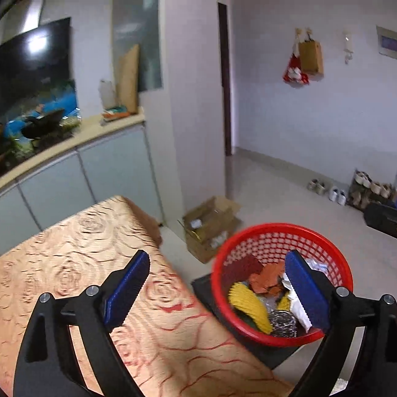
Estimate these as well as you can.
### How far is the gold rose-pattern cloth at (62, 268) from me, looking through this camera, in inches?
About 9.6 in from the camera.

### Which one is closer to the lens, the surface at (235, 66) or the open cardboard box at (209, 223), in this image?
The open cardboard box at (209, 223) sits closer.

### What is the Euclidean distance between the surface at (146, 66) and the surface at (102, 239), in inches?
Close to 33.5 in.

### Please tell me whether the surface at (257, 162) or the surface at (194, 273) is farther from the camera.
Farther: the surface at (257, 162)

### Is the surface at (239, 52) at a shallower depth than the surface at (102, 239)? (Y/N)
N

